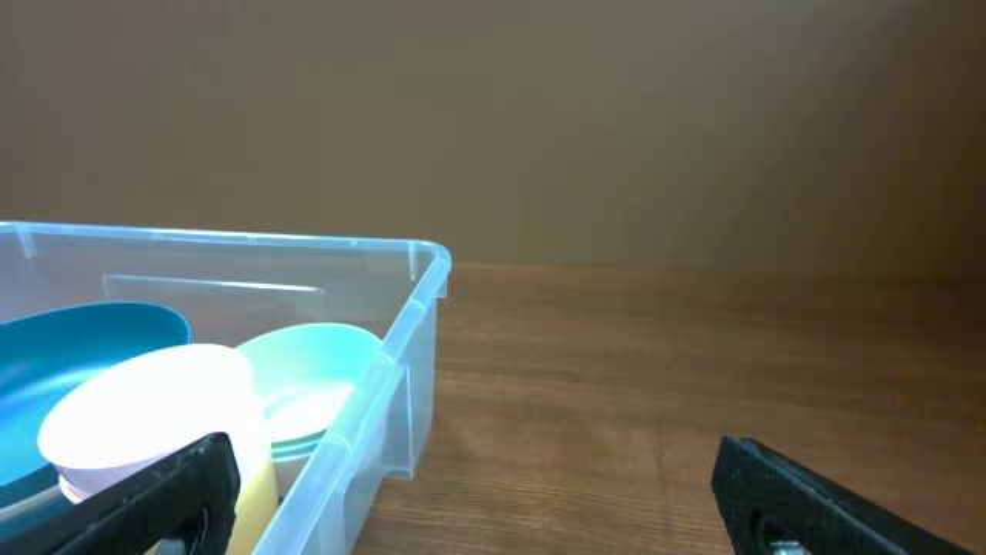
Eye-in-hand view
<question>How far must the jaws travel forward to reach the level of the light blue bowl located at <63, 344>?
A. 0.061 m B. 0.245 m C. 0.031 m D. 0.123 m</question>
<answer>B</answer>
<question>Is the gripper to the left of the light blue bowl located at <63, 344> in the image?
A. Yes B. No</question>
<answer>B</answer>
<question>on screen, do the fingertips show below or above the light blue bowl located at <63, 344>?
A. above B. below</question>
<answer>B</answer>
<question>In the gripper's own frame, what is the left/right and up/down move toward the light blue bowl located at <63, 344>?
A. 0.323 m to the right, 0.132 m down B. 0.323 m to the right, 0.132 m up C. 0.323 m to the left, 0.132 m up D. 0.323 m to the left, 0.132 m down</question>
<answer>D</answer>
